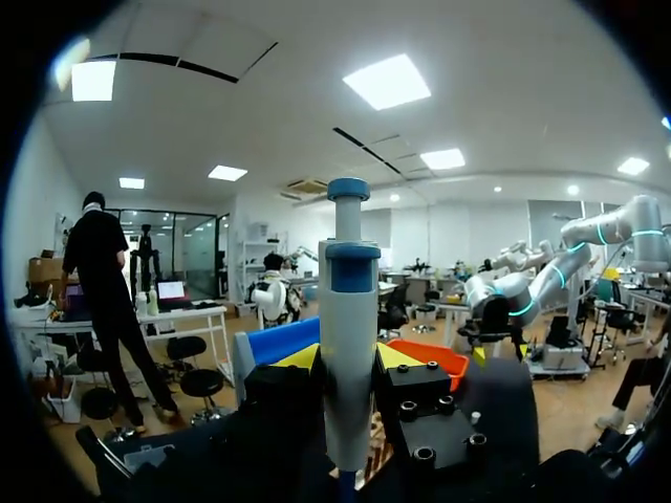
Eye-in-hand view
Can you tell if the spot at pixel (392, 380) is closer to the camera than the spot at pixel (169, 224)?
Yep.
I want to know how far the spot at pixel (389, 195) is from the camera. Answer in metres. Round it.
Close to 4.6 meters.
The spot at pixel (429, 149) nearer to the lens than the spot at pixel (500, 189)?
Yep.
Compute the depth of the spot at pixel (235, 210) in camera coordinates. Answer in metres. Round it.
4.4 meters.
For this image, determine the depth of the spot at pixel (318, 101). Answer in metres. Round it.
Close to 1.7 meters.
